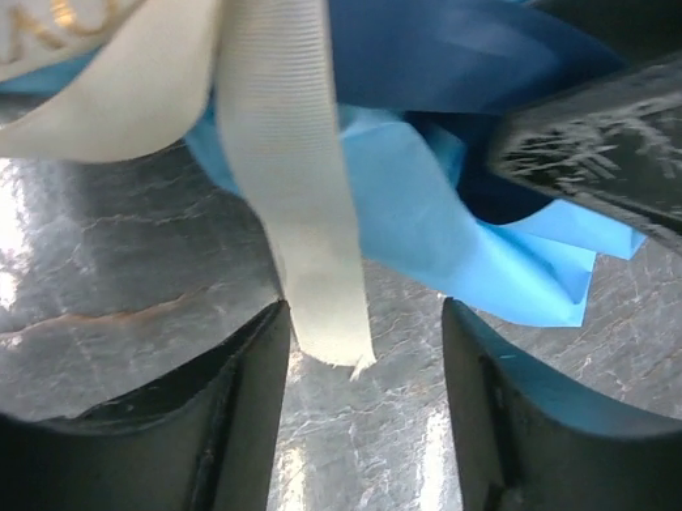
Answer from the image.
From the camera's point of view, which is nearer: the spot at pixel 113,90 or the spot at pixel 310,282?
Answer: the spot at pixel 113,90
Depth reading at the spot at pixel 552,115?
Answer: roughly 8.3cm
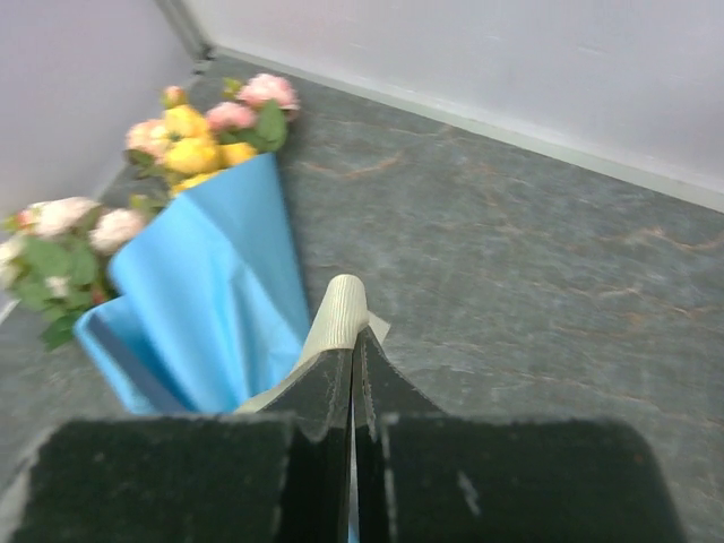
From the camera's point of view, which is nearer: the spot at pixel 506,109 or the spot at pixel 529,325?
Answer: the spot at pixel 529,325
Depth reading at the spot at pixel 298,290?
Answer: roughly 44.3cm
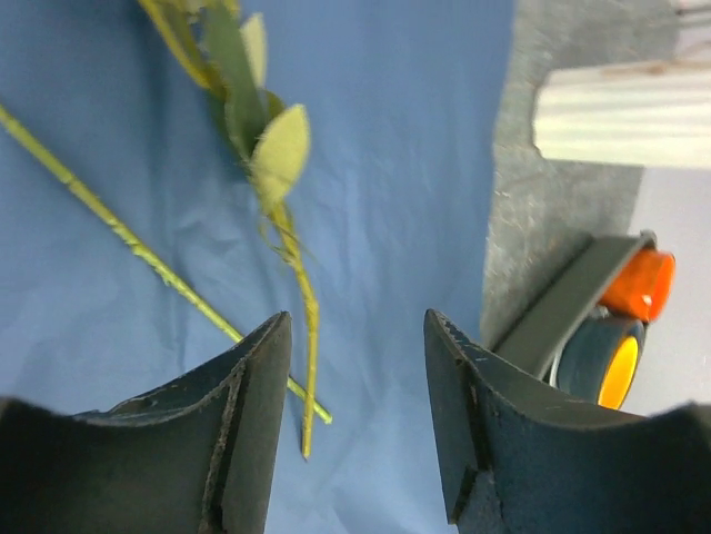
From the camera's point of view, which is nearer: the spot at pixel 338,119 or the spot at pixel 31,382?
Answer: the spot at pixel 31,382
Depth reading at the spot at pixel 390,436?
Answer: roughly 35.9cm
